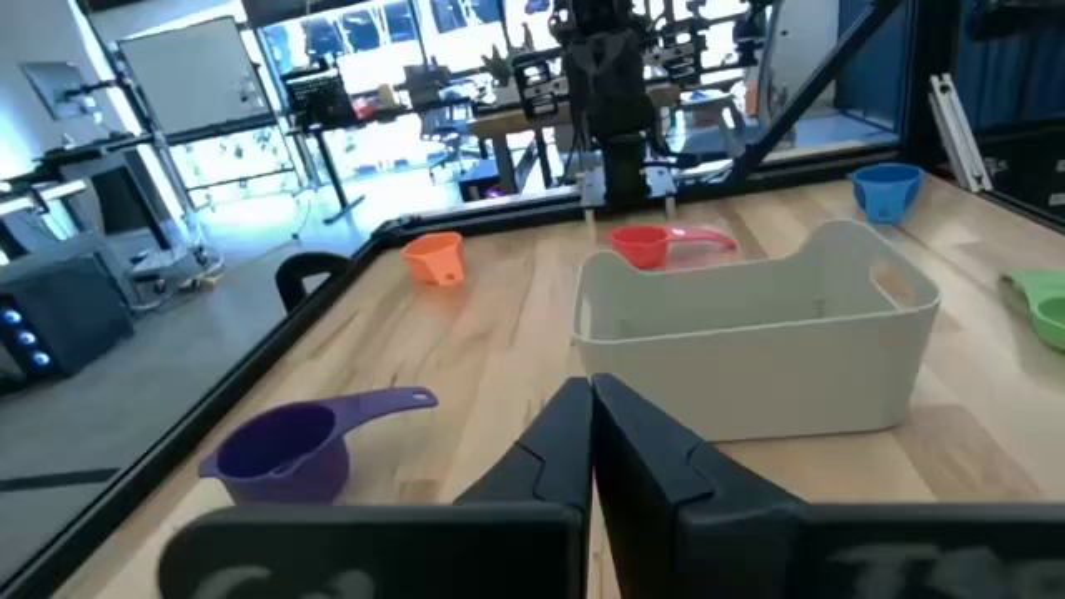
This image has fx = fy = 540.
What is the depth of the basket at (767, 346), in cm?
26.9
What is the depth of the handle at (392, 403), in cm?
35.3
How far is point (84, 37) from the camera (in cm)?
328.1
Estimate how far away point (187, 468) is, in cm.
40.6
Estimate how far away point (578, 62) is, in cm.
52.0
